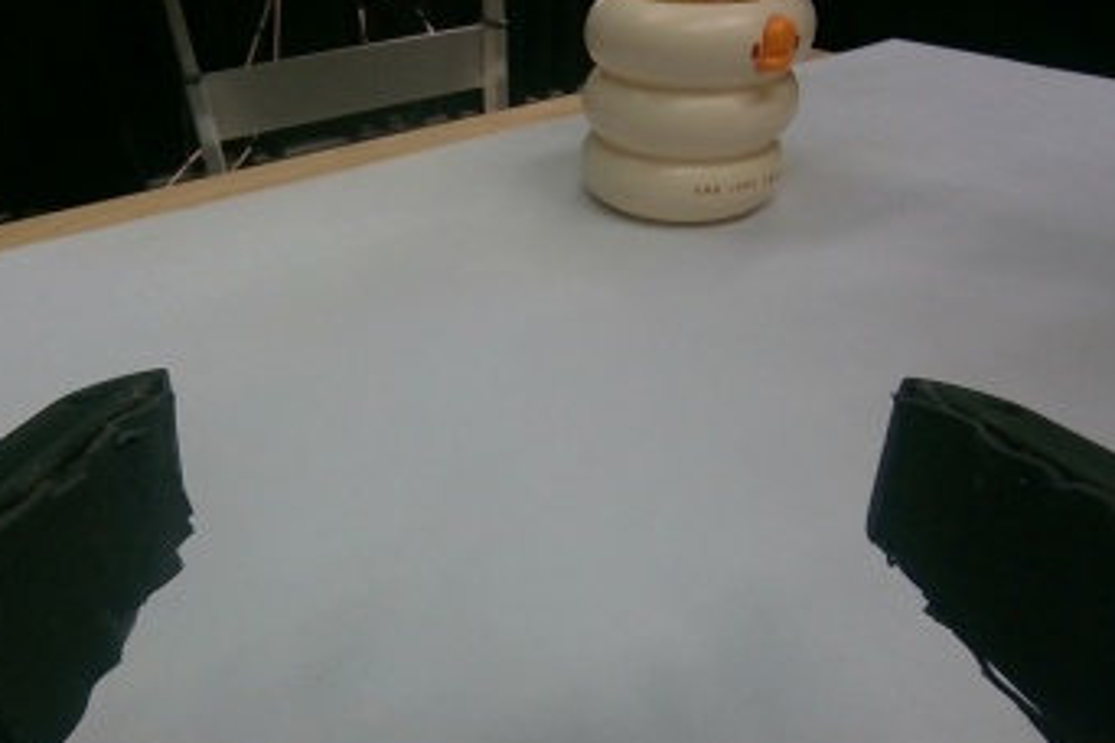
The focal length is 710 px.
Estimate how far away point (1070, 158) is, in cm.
38.9
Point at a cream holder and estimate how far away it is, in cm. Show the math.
Pixel: (692, 92)
Edge pixels: (585, 104), (797, 104)
Apparent size = 797 - 585 = 212 px
Physical size ≈ 9.6 cm
Depth = focal length * physical size / apparent size = 710 * 9.6 / 212 = 32.2 cm
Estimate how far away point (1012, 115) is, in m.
0.444
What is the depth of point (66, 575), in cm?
6.9
